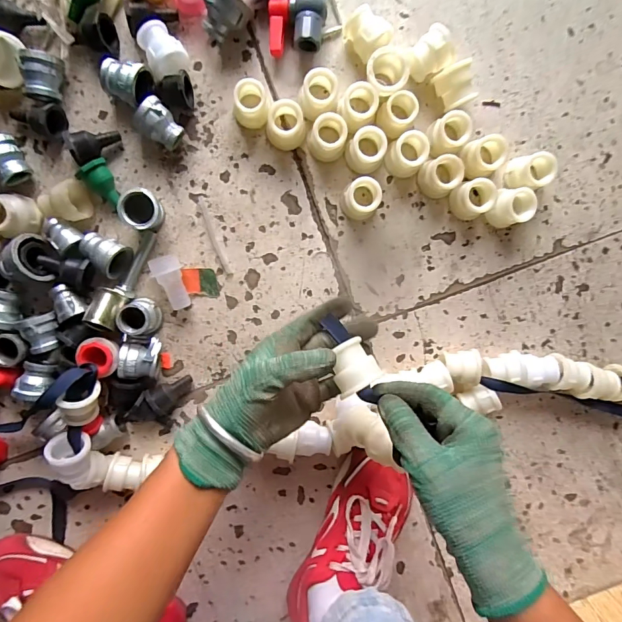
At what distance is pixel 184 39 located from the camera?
1.425 ft

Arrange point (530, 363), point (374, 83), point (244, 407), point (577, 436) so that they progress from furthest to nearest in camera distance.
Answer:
point (577, 436)
point (530, 363)
point (374, 83)
point (244, 407)

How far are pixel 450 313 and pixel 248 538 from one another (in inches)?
14.68

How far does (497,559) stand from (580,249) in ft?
1.259

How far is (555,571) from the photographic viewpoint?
1.728 ft

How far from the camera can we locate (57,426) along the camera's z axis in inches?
16.83

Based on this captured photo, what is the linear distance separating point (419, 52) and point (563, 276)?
0.301 metres

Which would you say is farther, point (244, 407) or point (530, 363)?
point (530, 363)

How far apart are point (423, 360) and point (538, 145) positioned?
28.2cm

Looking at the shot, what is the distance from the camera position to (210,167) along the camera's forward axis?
17.50 inches

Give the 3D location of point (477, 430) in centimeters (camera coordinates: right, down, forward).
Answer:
(11.4, 8.2, 27.2)

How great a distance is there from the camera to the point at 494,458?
0.865ft

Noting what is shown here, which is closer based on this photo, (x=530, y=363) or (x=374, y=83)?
(x=374, y=83)

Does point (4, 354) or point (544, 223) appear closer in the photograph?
point (4, 354)

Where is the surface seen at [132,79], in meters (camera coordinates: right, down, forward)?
(-0.177, -0.230, 0.396)

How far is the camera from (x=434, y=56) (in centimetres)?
41.3

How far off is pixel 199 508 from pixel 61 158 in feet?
1.274

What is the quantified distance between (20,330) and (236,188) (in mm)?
273

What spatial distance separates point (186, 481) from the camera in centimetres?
28.7

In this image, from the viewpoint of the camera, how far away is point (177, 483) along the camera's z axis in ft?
0.941

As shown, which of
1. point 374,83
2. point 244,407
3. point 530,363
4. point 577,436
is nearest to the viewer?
point 244,407

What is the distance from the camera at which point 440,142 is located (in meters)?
0.440

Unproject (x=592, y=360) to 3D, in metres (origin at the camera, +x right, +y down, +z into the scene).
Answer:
(0.347, 0.061, 0.491)
